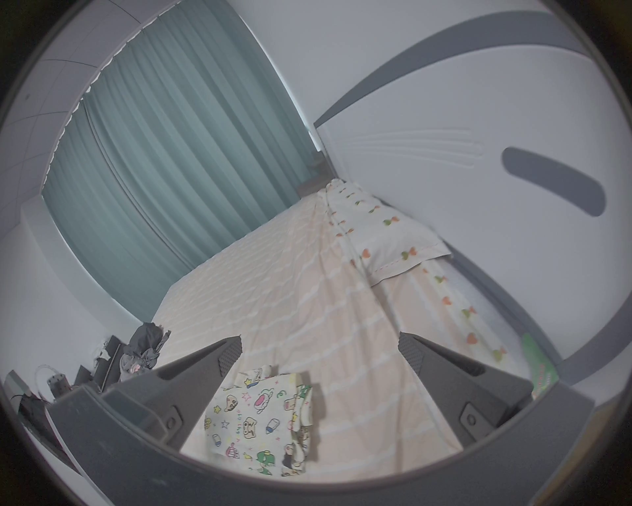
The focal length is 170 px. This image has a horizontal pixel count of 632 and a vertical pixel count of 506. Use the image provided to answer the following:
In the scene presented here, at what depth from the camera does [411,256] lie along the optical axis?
1.351ft

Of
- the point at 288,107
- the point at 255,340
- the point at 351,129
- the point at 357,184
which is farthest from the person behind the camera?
the point at 288,107

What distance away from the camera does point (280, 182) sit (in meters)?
1.515

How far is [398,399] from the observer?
0.216 m

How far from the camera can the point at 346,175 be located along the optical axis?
0.981 meters

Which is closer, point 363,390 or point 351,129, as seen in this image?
point 363,390

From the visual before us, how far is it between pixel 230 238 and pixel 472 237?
71.33 inches

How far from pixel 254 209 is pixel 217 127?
0.804 meters

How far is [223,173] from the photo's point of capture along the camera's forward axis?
4.316ft

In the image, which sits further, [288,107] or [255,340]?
[288,107]

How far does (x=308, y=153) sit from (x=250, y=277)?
1.263m

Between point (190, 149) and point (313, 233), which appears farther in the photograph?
point (190, 149)

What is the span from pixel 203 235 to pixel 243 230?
1.417 feet

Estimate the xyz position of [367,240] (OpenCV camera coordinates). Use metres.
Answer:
(0.134, -0.033, 0.430)

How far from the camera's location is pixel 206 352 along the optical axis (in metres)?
0.063

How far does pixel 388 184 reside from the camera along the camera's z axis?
1.780ft

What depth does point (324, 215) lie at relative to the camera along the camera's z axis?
2.077 ft

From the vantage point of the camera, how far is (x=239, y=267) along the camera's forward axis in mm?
938

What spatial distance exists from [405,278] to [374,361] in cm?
23.1

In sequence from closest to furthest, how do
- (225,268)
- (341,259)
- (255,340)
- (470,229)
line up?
1. (470,229)
2. (341,259)
3. (255,340)
4. (225,268)

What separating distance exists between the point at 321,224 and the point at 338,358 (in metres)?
0.416

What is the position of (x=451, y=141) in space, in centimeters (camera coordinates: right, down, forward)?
(23.8, -19.7, 21.4)

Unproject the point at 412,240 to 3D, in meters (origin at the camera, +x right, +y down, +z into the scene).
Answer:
(0.252, -0.034, 0.408)
